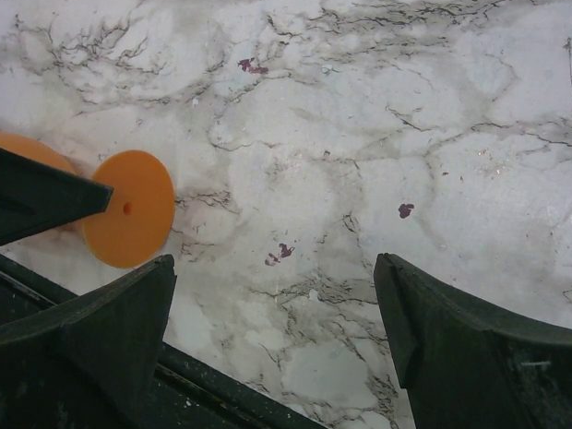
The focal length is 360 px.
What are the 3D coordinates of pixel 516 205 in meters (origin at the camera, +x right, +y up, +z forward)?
(0.124, 0.005, 0.192)

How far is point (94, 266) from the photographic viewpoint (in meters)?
0.29

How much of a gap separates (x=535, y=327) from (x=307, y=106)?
0.20 metres

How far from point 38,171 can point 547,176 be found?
0.26 m

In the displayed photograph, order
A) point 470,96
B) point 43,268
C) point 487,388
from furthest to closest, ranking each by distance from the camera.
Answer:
point 43,268 → point 470,96 → point 487,388

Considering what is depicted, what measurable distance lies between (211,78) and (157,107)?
5.1 cm

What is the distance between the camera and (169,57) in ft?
0.93

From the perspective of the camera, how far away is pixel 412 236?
20.9 centimetres

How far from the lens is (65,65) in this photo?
32.5 cm

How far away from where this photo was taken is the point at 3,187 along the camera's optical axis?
0.565ft

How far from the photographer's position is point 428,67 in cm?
21.5

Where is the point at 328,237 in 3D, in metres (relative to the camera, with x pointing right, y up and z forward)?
(0.027, -0.014, 0.227)

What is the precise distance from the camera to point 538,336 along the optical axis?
0.07 m

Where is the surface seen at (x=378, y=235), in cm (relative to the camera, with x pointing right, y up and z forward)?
(5.6, -1.3, 21.6)

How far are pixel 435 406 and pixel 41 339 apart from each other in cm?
9.5

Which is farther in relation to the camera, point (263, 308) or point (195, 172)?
point (195, 172)

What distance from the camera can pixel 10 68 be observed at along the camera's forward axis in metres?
0.35

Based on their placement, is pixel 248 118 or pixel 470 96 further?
pixel 248 118

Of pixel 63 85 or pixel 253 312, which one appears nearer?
pixel 253 312

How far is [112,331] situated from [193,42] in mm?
244

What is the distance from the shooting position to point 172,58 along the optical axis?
28.3 centimetres

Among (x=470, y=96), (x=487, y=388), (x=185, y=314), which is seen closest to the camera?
(x=487, y=388)
